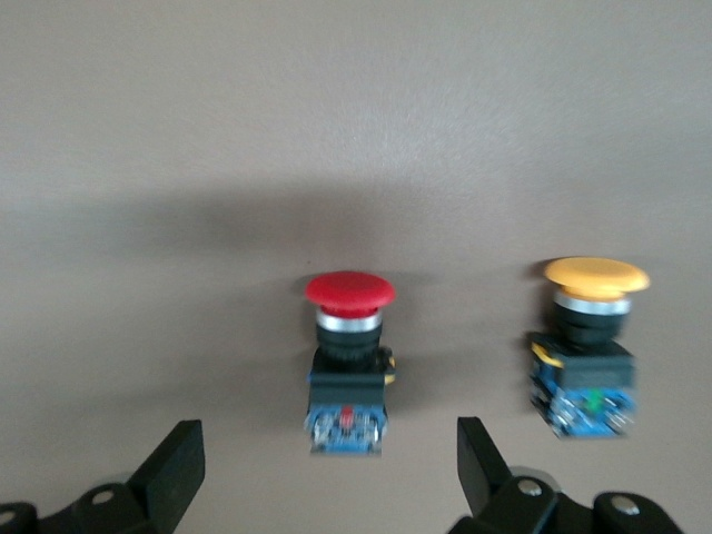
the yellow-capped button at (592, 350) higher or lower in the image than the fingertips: higher
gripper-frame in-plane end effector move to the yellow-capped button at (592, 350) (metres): right: 0.11, up: 0.02
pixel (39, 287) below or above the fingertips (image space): above
